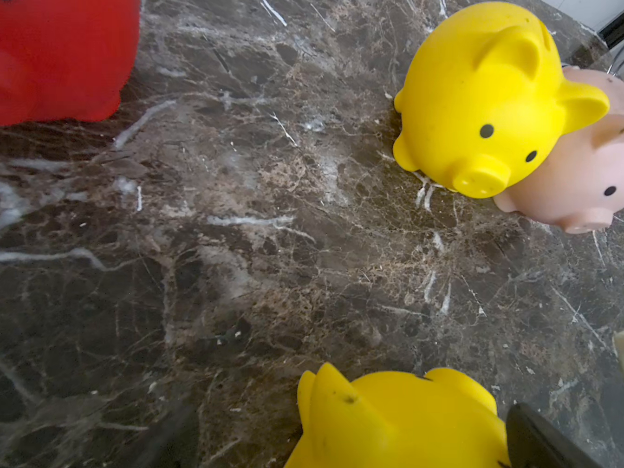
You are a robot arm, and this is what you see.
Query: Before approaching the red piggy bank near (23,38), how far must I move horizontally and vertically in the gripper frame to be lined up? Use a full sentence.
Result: The sideways and vertical offset from the gripper's axis to the red piggy bank near (23,38) is 9.8 centimetres to the left and 9.8 centimetres up.
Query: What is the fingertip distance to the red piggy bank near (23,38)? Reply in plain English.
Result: Straight-line range from the fingertips to the red piggy bank near (23,38): 14.7 centimetres.
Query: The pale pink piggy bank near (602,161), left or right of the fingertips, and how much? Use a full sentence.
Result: The lateral move that lines the hand up with the pale pink piggy bank near (602,161) is 17.2 centimetres to the right.
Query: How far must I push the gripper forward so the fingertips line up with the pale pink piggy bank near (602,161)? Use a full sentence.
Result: Along the gripper's pointing direction, the pale pink piggy bank near (602,161) lies ahead of the fingertips by 15.1 centimetres.
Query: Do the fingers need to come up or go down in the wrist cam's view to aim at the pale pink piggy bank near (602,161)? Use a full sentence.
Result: In the camera picture, the vertical way to aim at the pale pink piggy bank near (602,161) is up.
